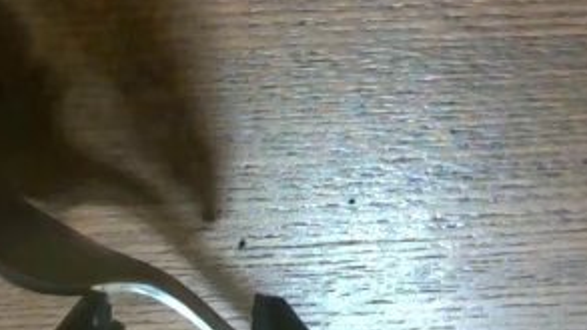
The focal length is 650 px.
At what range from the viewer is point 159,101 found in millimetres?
96

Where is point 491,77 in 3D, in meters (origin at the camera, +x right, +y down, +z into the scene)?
(0.030, -0.014, 0.105)

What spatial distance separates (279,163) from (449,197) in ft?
0.098

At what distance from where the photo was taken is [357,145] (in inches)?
4.19

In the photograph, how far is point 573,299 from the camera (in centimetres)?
13.2

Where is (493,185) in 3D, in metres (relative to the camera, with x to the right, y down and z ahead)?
(0.032, 0.003, 0.116)

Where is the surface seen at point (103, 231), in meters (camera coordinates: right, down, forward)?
(-0.031, 0.011, 0.105)

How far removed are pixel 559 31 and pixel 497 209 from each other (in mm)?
32

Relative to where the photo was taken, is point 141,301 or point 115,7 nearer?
point 115,7

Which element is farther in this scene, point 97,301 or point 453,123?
point 453,123

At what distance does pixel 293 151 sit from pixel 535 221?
0.149ft

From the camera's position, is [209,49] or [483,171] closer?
[209,49]

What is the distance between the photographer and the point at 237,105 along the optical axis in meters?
0.099

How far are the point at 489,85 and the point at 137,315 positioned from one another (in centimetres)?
7.0

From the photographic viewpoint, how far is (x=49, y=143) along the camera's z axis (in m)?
0.095

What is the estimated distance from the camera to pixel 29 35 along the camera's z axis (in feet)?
0.283

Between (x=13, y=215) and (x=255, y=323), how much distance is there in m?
0.042

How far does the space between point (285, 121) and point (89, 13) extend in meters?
0.034

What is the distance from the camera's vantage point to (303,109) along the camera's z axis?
0.332 ft

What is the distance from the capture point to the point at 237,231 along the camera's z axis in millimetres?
111

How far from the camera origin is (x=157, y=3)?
0.088 meters
